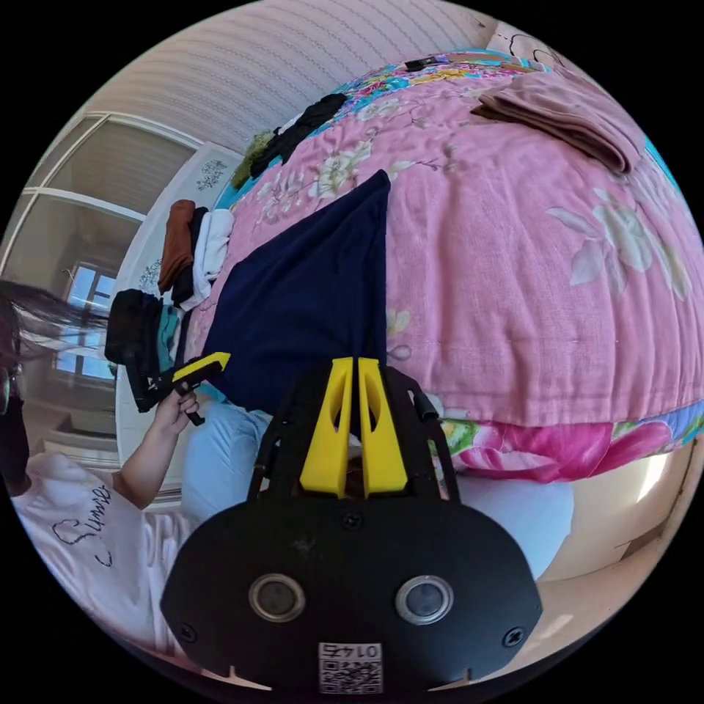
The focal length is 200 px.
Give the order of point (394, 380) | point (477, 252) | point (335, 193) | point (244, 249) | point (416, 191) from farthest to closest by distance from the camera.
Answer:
point (244, 249) > point (335, 193) > point (416, 191) > point (477, 252) > point (394, 380)

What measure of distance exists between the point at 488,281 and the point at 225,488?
0.56 metres

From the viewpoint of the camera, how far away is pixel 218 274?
53.1cm

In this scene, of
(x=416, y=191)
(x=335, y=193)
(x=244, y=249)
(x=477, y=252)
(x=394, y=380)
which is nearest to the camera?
(x=394, y=380)

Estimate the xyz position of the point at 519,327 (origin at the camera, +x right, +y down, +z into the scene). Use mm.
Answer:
(114, -22, 114)

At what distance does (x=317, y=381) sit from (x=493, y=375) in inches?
4.78

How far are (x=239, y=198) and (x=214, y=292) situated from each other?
62.3 centimetres

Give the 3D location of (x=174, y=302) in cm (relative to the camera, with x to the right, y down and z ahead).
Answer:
(-65.6, -21.0, 56.7)

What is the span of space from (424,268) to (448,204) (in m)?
0.08

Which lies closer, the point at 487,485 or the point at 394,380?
the point at 394,380

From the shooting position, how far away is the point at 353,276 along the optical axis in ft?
0.65

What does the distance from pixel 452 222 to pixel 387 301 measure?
98 millimetres

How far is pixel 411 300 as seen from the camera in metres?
0.17

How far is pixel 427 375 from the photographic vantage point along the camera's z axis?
0.514 ft

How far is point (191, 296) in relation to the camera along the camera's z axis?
552 mm

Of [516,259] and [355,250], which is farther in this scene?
[355,250]

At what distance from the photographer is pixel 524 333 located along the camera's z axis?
0.11m

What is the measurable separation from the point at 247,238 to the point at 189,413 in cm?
45.8

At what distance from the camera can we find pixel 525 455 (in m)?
0.11

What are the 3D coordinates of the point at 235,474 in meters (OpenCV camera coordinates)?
(-0.269, 0.260, 0.381)

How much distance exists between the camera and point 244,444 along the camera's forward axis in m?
0.43

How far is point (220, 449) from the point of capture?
1.290ft
